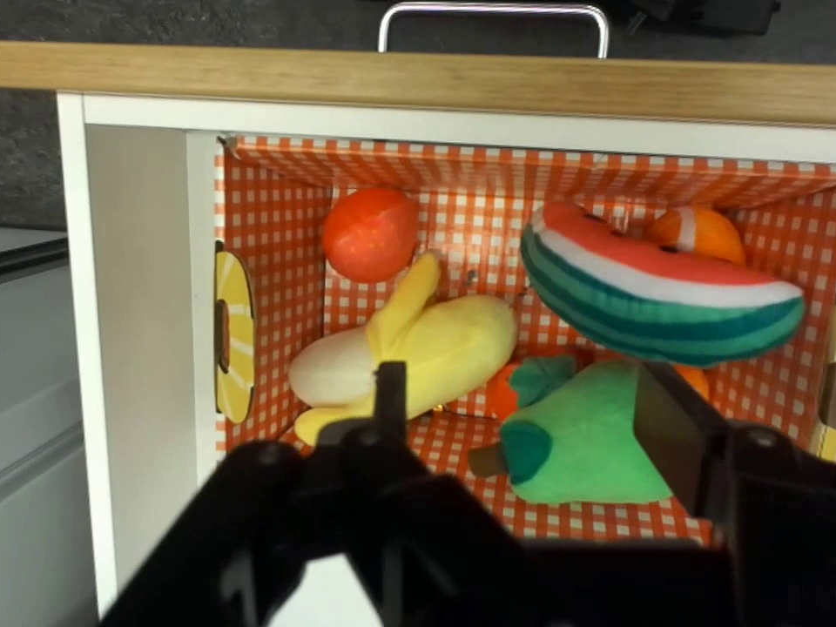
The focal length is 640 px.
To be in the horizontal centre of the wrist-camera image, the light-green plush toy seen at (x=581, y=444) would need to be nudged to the left.
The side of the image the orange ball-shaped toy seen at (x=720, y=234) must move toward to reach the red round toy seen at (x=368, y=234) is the left.
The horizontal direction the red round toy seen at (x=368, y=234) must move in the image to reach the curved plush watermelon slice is right.
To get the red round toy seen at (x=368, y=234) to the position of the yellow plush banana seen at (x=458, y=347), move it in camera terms 4.6 centimetres right, 5.8 centimetres down and 0.5 centimetres forward.
